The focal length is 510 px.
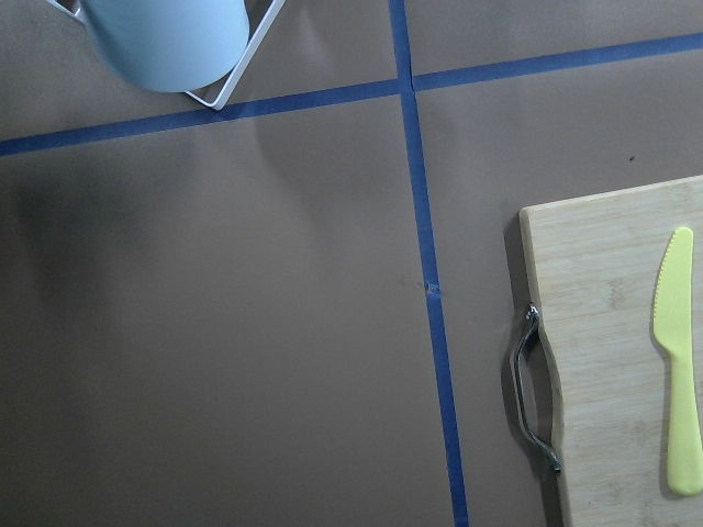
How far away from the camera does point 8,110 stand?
0.340 metres

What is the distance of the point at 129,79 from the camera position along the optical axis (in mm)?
238

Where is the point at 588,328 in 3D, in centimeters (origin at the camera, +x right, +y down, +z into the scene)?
(15.0, 4.0, 32.5)

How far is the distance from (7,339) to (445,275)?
30.5 cm

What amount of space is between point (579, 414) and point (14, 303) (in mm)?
386

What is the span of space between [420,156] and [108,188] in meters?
0.209

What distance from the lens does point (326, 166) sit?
0.335m

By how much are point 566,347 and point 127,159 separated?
31.1cm

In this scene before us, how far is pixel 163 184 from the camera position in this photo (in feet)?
1.117

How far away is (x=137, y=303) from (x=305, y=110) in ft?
0.566

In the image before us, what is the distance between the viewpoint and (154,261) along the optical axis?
1.133ft

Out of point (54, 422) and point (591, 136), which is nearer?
point (591, 136)

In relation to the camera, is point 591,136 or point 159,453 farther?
point 159,453

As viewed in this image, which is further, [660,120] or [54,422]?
[54,422]

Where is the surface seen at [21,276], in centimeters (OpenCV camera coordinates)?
(-22.6, 0.7, 34.9)

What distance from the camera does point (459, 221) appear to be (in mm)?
335

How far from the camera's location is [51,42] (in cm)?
33.5

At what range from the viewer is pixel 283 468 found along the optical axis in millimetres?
357

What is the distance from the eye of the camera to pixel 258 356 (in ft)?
1.145

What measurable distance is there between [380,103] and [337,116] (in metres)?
0.029

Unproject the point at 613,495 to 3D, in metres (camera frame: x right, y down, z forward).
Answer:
(0.173, 0.151, 0.336)
